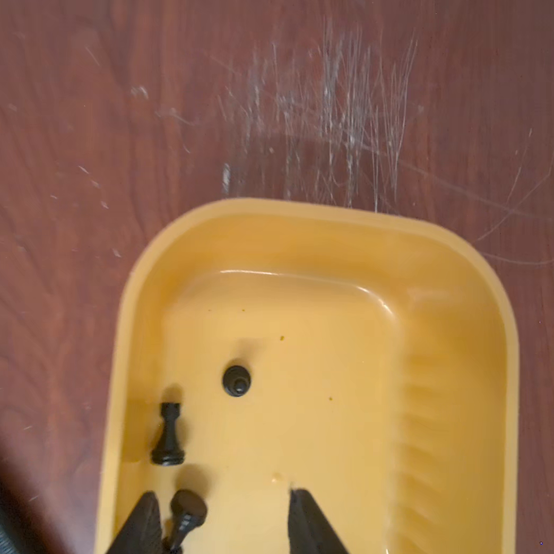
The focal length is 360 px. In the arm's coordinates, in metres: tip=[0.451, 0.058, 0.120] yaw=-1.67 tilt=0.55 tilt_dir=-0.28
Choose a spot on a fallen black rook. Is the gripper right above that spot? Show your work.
Fallen black rook: at (169, 435)
Going straight down, the gripper lands at: (200, 420)
Error right in the picture ~ -0.017 m
Error up in the picture ~ -0.005 m
Picture right, in the arm's axes = (cos(yaw), sin(yaw)) = (cos(-1.67), sin(-1.67)) = (-0.099, -0.995)
Picture up, in the arm's axes = (-sin(yaw), cos(yaw)) = (0.995, -0.099)
Move = error right * picture right + error up * picture up = -0.017 * (-0.099, -0.995) + (-0.005) * (0.995, -0.099) = (-0.003, 0.017) m
Target = tip + move = (0.451, 0.058) + (-0.003, 0.017) = (0.448, 0.075) m
Distance to move = sqrt((-0.003)**2 + 0.017**2) = 0.017 m
Lined up (within 0.02 m)? 0.017 < 0.02, so yes
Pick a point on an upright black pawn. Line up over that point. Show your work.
Upright black pawn: at (236, 380)
Going straight down, the gripper lands at: (200, 420)
Error right in the picture ~ 0.020 m
Error up in the picture ~ 0.021 m
Picture right, in the arm's axes = (cos(yaw), sin(yaw)) = (cos(-1.67), sin(-1.67)) = (-0.099, -0.995)
Picture up, in the arm's axes = (-sin(yaw), cos(yaw)) = (0.995, -0.099)
Move = error right * picture right + error up * picture up = 0.020 * (-0.099, -0.995) + 0.021 * (0.995, -0.099) = (0.019, -0.022) m
Target = tip + move = (0.451, 0.058) + (0.019, -0.022) = (0.470, 0.036) m
Distance to move = sqrt(0.019**2 + (-0.022)**2) = 0.029 m
Lined up before moving (within 0.02 m)? 0.029 >= 0.02, so no
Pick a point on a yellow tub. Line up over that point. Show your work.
Yellow tub: at (453, 383)
Going straight down, the gripper lands at: (200, 420)
Error right in the picture ~ 0.125 m
Error up in the picture ~ 0.020 m
Picture right, in the arm's axes = (cos(yaw), sin(yaw)) = (cos(-1.67), sin(-1.67)) = (-0.099, -0.995)
Picture up, in the arm's axes = (-sin(yaw), cos(yaw)) = (0.995, -0.099)
Move = error right * picture right + error up * picture up = 0.125 * (-0.099, -0.995) + 0.020 * (0.995, -0.099) = (0.008, -0.126) m
Target = tip + move = (0.451, 0.058) + (0.008, -0.126) = (0.459, -0.068) m
Distance to move = sqrt(0.008**2 + (-0.126)**2) = 0.126 m
Lined up before moving (within 0.02 m)? 0.126 >= 0.02, so no
